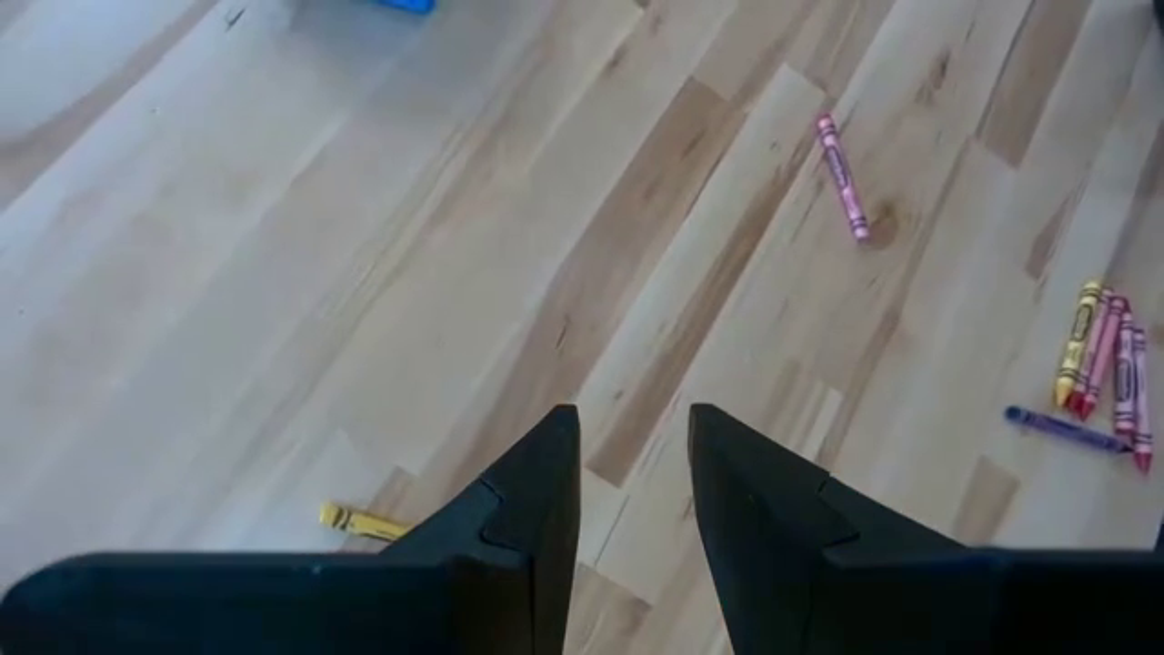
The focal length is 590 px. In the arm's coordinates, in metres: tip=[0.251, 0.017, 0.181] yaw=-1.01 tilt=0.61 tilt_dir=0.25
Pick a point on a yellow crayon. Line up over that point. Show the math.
Yellow crayon: at (364, 524)
Spot straight below the gripper: (527, 458)
Offset right in the picture: about -0.075 m
Offset up in the picture: about -0.031 m
Picture right, in the arm's axes = (cos(yaw), sin(yaw)) = (cos(-1.01), sin(-1.01)) = (0.532, -0.847)
Picture up, in the arm's axes = (-sin(yaw), cos(yaw)) = (0.847, 0.532)
Move = offset right * picture right + offset up * picture up = -0.075 * (0.532, -0.847) + (-0.031) * (0.847, 0.532) = (-0.066, 0.047) m
Target = tip + move = (0.251, 0.017) + (-0.066, 0.047) = (0.185, 0.064) m
Length of the move = sqrt((-0.066)^2 + 0.047^2) = 0.081 m
Lined up already (within 0.02 m)? 0.081 >= 0.02, so no
